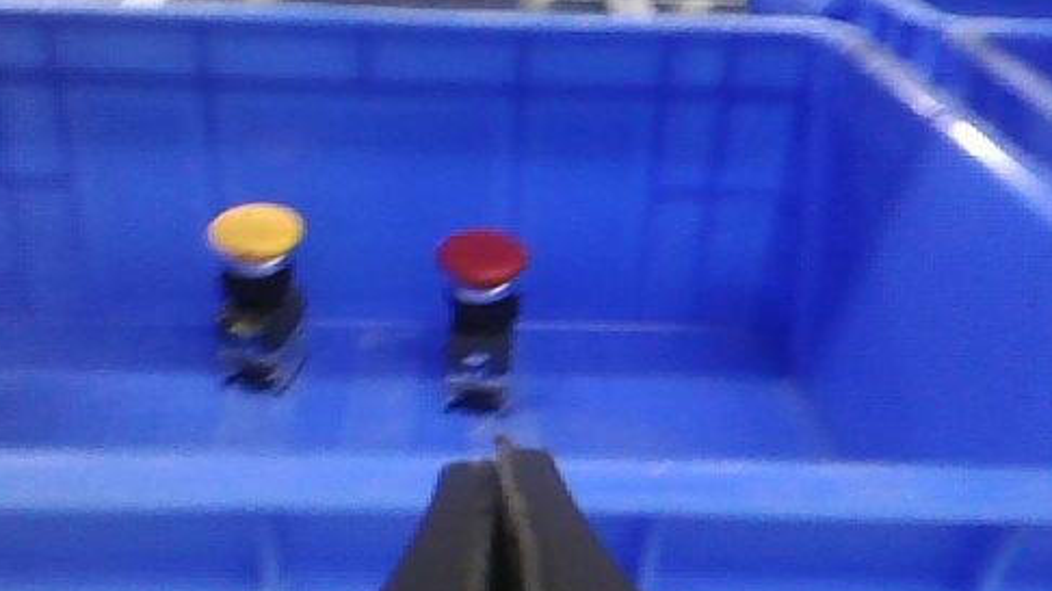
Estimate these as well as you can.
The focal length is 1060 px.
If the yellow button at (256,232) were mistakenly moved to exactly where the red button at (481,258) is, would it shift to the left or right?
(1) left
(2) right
(2)
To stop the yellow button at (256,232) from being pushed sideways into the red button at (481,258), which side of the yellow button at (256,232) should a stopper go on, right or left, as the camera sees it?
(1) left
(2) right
(2)
